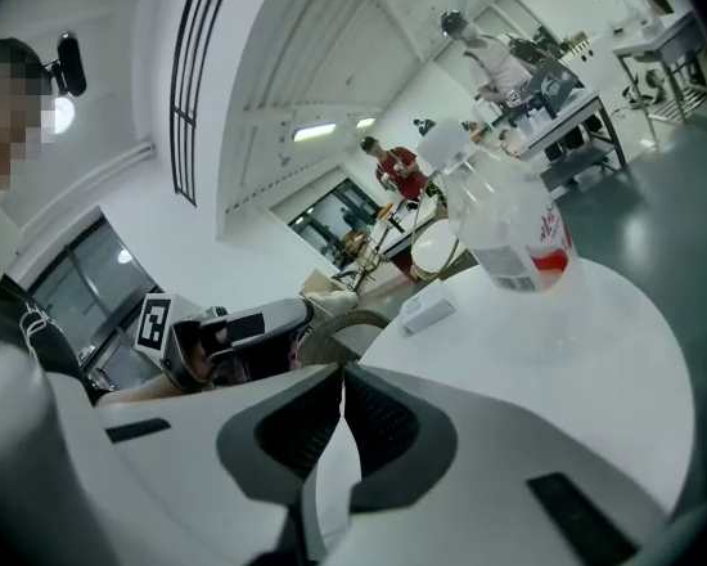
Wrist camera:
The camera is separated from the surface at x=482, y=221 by 105 mm.
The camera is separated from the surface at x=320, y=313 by 2793 mm.
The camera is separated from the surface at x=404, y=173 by 1644 mm.
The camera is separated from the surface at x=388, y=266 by 3500 mm.
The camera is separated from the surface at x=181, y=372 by 125 mm.
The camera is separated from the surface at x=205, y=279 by 2516 mm.
